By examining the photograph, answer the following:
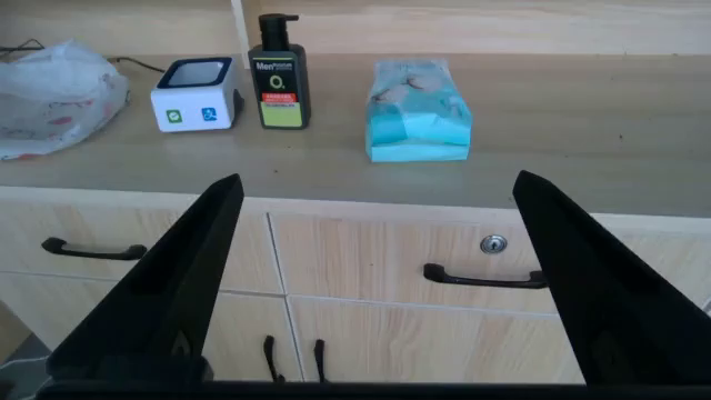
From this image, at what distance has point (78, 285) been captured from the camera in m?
0.445

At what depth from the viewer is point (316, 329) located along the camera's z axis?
44.3cm

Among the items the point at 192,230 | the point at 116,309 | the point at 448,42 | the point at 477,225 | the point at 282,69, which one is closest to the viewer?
the point at 116,309

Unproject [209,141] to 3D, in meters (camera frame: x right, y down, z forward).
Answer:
(-0.168, -0.069, 0.421)

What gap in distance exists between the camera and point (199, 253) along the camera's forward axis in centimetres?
8.6

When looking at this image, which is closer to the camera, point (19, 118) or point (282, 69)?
point (282, 69)

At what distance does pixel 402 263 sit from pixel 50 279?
43.8 cm

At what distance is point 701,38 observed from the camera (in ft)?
2.054

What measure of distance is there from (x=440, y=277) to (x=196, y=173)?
26.3 cm

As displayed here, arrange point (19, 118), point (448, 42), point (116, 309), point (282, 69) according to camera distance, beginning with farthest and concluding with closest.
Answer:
point (448, 42), point (19, 118), point (282, 69), point (116, 309)

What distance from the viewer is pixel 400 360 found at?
46.7 centimetres

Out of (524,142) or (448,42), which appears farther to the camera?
(448,42)

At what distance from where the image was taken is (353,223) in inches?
12.32

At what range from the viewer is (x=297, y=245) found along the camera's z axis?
0.340m

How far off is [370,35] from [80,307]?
25.52 inches

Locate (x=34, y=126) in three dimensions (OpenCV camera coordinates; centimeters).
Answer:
(-41.7, -9.8, 46.9)

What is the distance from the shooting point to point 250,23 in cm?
67.8

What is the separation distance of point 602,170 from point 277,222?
0.318m

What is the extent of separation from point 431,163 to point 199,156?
250mm

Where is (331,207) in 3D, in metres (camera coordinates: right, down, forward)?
(-0.019, 0.006, 0.318)

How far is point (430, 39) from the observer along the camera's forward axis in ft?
2.238

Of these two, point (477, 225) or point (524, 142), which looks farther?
point (524, 142)

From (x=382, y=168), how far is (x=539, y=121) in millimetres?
217
